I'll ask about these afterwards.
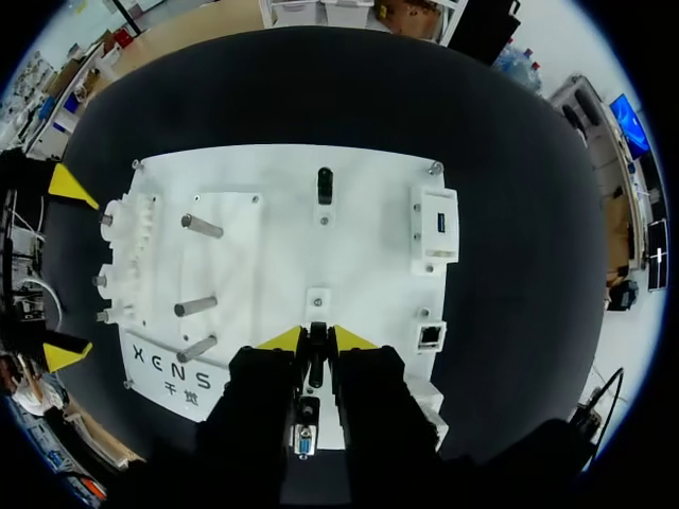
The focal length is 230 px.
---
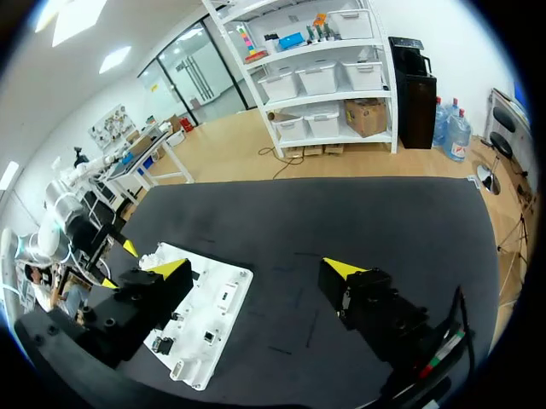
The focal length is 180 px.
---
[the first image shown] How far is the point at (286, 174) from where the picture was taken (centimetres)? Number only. 15.3
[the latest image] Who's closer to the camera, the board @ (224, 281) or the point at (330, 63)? board @ (224, 281)
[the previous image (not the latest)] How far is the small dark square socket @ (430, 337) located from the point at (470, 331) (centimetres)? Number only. 5.3
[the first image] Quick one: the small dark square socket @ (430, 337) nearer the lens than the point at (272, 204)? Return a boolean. True
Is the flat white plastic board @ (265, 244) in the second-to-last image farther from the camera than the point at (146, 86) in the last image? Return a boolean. False
